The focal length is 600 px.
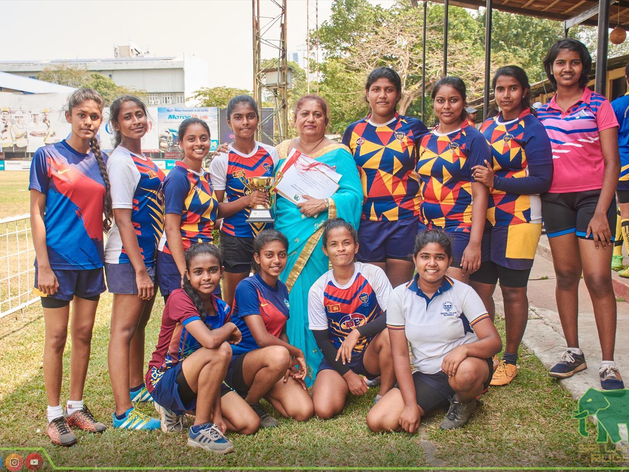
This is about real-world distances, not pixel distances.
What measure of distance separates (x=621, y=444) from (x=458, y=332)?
860mm

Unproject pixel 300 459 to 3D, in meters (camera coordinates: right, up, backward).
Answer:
(-0.07, -1.04, -2.78)

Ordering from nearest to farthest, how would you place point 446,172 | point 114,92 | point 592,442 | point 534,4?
point 592,442, point 446,172, point 534,4, point 114,92

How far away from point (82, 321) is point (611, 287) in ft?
9.23

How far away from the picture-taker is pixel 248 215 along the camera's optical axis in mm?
3719

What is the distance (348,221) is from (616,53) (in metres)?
58.1

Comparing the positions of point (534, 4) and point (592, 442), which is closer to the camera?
point (592, 442)

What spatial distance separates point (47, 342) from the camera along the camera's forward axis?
9.90 feet

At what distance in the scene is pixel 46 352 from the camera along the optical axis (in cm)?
304

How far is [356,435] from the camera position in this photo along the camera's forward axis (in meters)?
3.01

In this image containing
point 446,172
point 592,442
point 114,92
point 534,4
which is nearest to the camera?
point 592,442

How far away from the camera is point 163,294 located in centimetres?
334

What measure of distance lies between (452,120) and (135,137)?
1.77m

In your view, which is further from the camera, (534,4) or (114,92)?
(114,92)

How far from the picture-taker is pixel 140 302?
10.6 ft

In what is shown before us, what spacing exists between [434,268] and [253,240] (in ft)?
4.06

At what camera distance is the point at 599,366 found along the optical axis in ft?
11.9

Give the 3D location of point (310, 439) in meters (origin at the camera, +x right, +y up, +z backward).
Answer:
(-0.02, -1.01, -2.97)

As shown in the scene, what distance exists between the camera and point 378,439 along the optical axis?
9.63 feet

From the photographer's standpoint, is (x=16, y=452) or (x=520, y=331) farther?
(x=520, y=331)

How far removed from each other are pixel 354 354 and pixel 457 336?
639 mm

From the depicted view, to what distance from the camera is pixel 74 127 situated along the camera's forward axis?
3.02 meters

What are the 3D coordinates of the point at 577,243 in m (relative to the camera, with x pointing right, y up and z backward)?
(1.47, -0.04, -3.33)
